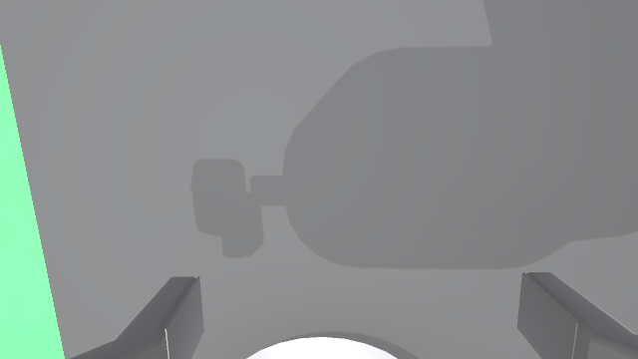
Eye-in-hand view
Checking: how far is pixel (593, 276) from pixel (61, 110) in inches? No need to be exact.
Answer:
7 inches
closer one? pixel (626, 244) / pixel (457, 17)
Answer:
pixel (457, 17)
Give me the range from the camera to pixel (593, 276). Report lengths in inches. No need to be exact.
Answer:
6 inches
What depth does the camera see pixel (439, 209) at in inches? No need to be exact.
Answer:
6 inches
What distance is pixel (87, 24) from the camera at in inches? No need to be exact.
Answer:
5 inches
distance pixel (87, 24) and pixel (439, 209)
Report lengths in inches. No need to be exact.
Answer:
5 inches
